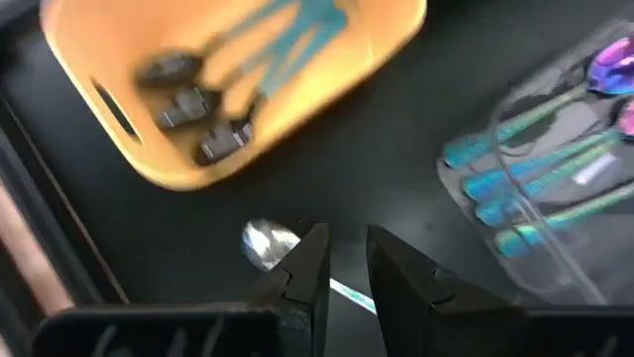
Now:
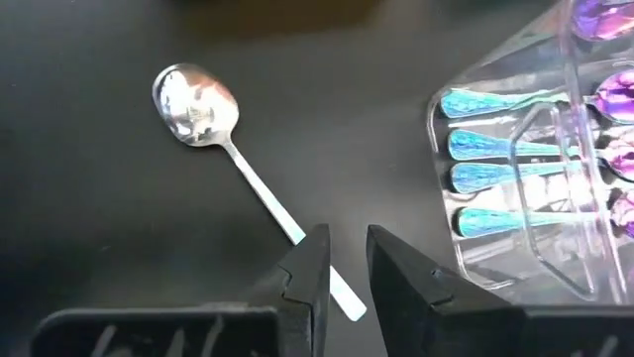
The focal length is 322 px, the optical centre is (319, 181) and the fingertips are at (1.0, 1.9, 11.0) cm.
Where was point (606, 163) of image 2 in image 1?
[624, 134]
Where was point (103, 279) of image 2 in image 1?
out of view
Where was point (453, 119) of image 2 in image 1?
[458, 169]
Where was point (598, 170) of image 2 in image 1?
[618, 143]
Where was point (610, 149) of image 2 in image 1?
[622, 118]
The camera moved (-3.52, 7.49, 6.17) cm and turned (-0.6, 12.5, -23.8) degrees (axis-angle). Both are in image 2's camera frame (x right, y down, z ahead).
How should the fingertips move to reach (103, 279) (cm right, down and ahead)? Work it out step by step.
Match in image 1: out of view, so can't triangulate
Depth ≈ 15.9 cm
Right of the camera = (x - centre x) * depth / focal length = (103 - 319) * 15.9 / 322 = -10.7 cm
Down from the camera = (y - centre y) * depth / focal length = (279 - 181) * 15.9 / 322 = 4.8 cm
Offset = (right, down, depth) - fingertips = (-10.7, 4.8, 15.9) - (1.0, 1.9, 11.0) = (-11.7, 2.9, 4.9) cm
Is that point where the fingertips would close? no
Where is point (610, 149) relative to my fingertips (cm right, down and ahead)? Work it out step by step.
Match in image 1: (622, 118)
Lens distortion: small
Without the rotation = (622, 118) rotated by (0.6, -12.5, 23.8) degrees = (512, 220)
Shift in x = 512 - 610 = -98 px
Pixels from centre = 512 - 319 = 193 px
Depth = (focal length * move right - pixels from centre * move ahead) / shift = (322 * (-3.52) - 193 * 6.17) / (-98) = (-1133.44 - 1190.81) / (-98) = -2324.25 / (-98) = 23.7 cm
Right of the camera ≈ 21.7 cm
Down from the camera ≈ -2.4 cm
Offset = (right, down, depth) - fingertips = (21.7, -2.4, 23.7) - (1.0, 1.9, 11.0) = (20.7, -4.3, 12.7) cm
Is that point where the fingertips would close? no
